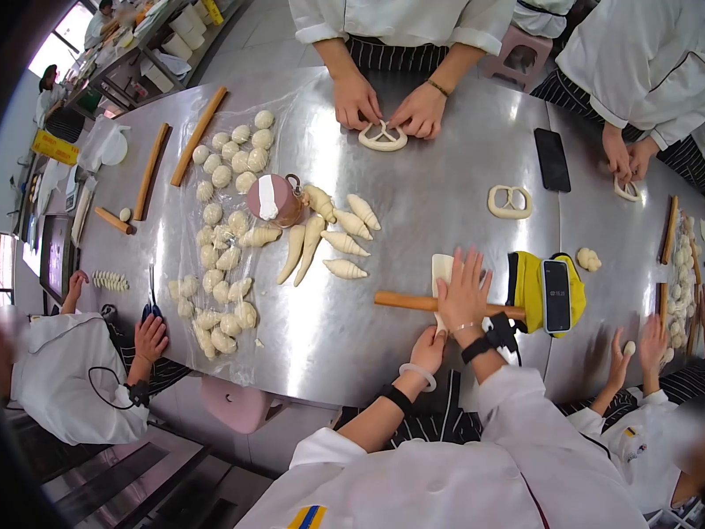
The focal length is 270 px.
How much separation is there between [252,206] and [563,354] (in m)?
0.72

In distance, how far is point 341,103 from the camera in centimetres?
48.0

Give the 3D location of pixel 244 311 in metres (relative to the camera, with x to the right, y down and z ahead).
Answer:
(-0.218, 0.092, 0.504)

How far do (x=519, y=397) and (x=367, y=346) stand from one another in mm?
293

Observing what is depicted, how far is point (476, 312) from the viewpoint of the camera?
439 mm

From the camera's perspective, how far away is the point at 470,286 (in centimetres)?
45.2

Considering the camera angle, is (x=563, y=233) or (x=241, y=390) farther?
(x=241, y=390)

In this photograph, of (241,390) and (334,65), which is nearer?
(334,65)

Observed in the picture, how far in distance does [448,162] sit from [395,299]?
0.30m

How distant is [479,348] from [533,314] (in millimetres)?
169

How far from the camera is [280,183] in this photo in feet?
1.44

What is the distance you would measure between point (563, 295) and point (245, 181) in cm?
71.7

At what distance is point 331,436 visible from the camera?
0.30 m

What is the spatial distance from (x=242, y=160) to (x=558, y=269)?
0.72m

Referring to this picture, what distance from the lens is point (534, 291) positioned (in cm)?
45.8

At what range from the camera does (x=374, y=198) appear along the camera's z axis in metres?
0.53

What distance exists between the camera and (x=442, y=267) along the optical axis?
49.7cm

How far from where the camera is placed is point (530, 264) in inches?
18.34

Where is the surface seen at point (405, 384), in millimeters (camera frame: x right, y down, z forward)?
(78, 187, 389)

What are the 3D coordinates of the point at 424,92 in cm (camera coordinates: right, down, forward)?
(13.2, -34.6, 44.9)
